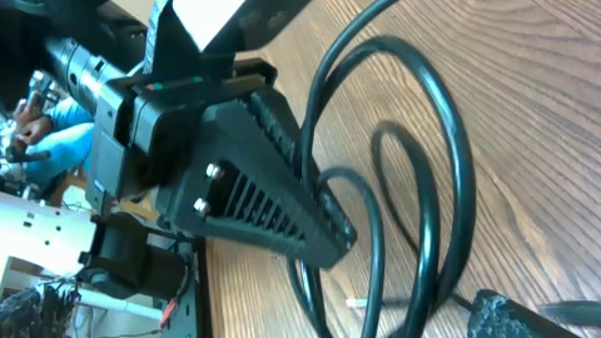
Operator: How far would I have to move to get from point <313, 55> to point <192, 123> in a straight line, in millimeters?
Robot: Around 473 millimeters
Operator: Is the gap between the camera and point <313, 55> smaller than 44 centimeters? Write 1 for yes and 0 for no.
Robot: 0
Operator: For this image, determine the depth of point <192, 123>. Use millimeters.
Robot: Around 160 millimeters
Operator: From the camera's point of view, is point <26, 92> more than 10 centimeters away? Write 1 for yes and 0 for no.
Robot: 1
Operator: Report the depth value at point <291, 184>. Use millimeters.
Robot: Around 166 millimeters
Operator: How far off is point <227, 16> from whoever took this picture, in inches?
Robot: Around 5.5 inches
